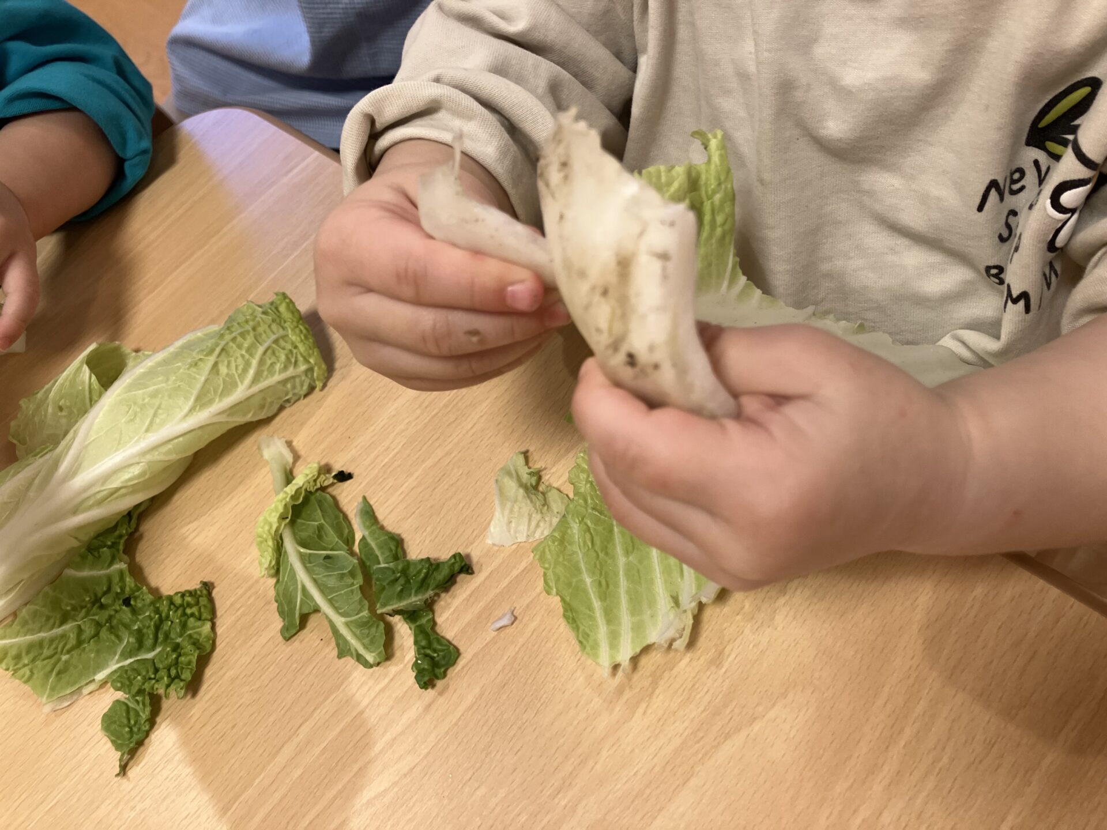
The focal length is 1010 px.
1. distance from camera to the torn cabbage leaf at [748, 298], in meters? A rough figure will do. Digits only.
0.28
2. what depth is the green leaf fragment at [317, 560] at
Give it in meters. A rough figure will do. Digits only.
0.29
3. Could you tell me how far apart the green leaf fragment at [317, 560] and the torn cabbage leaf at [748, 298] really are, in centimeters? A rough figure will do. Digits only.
15
